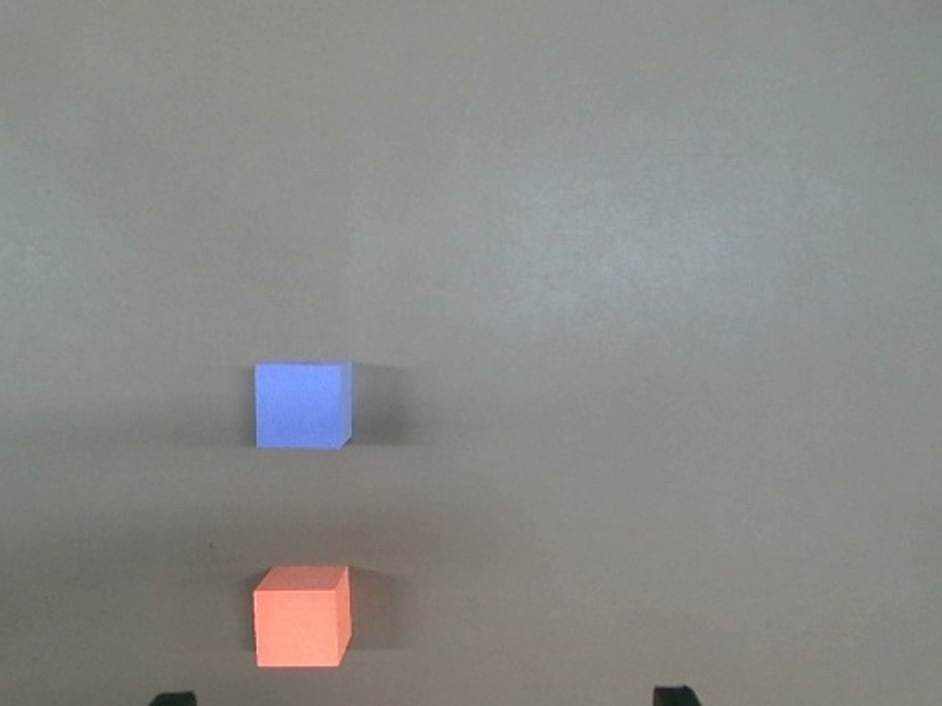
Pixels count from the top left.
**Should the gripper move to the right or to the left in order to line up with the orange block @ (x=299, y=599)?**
Left.

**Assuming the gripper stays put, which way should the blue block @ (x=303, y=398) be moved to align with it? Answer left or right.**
Right.

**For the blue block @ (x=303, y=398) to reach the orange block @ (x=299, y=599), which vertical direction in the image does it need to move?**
Down.

